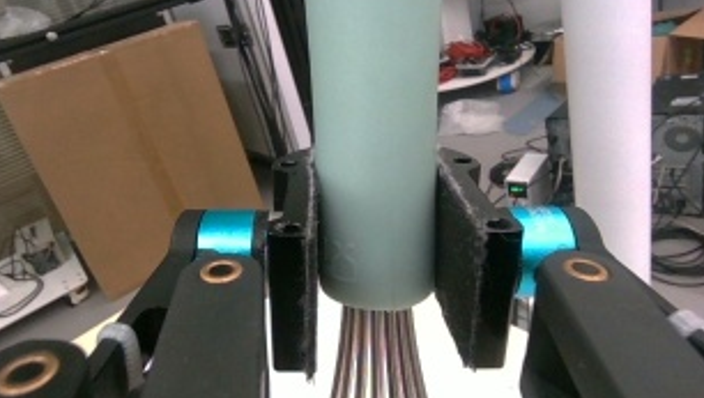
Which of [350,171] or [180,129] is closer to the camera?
[350,171]

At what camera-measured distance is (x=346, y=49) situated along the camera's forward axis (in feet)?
0.293

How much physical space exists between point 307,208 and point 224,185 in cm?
207.5

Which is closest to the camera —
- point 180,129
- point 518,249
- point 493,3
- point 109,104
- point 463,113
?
point 518,249

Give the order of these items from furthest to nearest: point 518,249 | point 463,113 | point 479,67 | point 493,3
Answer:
point 493,3 → point 479,67 → point 463,113 → point 518,249

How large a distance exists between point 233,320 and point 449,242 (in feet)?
0.156

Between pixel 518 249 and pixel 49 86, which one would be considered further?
pixel 49 86

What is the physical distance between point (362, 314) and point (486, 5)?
11.559 feet

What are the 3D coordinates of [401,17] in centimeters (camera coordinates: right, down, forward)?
(0.9, -3.2, 8.7)

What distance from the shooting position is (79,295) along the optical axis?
6.407 ft

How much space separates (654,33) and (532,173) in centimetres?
105.9

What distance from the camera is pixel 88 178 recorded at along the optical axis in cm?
176.9

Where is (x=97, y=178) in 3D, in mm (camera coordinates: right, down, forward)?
(-942, -76, 1786)

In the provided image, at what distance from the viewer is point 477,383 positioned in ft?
1.426

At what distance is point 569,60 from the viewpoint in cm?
12.9

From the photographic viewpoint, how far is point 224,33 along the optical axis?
86.56 inches

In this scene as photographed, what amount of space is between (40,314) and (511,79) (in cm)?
259.7

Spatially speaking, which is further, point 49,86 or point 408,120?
point 49,86

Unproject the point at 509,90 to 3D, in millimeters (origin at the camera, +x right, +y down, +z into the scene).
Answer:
(884, -612, 2846)

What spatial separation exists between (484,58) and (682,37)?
0.992 meters

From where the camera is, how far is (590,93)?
12.7 cm

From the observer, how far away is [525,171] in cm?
171.9

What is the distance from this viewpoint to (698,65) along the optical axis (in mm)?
2201
